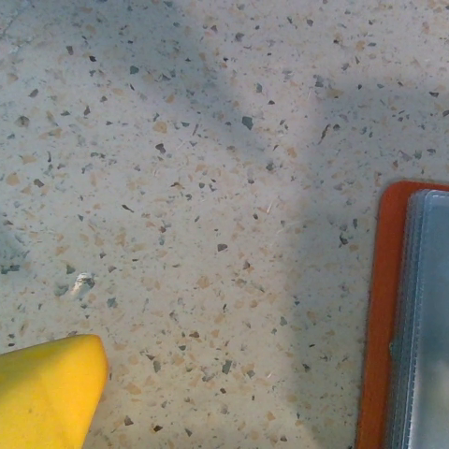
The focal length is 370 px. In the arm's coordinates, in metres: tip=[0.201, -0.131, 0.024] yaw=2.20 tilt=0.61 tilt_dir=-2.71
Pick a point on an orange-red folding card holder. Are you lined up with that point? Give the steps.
Orange-red folding card holder: pixel (378, 309)
Spot straight below the gripper: (277, 345)
Gap right in the picture ≈ 0.030 m
Gap up in the picture ≈ 0.011 m
Picture right, in the arm's axes = (cos(yaw), sin(yaw)) = (cos(2.20), sin(2.20)) = (-0.589, 0.808)
Picture up, in the arm's axes = (-sin(yaw), cos(yaw)) = (-0.808, -0.589)
Move = gap right × picture right + gap up × picture up = 0.030 × (-0.589, 0.808) + 0.011 × (-0.808, -0.589) = (-0.027, 0.018) m
Target = tip + move = (0.201, -0.131) + (-0.027, 0.018) = (0.174, -0.113) m
Length of the move = √((-0.027)² + 0.018²) = 0.032 m
Lined up (within 0.02 m)? 0.032 ≥ 0.02, so no
